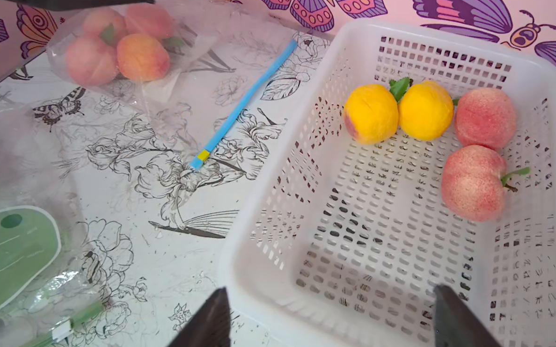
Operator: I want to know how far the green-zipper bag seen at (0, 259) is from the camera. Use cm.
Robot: 40.9 centimetres
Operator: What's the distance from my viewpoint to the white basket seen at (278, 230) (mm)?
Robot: 327 millimetres
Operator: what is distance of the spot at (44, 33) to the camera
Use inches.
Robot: 26.9 inches
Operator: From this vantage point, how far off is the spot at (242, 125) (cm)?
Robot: 46.7 centimetres
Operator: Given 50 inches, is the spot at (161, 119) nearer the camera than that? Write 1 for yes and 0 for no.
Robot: 1
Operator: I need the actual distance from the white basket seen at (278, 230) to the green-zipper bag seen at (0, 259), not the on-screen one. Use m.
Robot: 0.305 metres
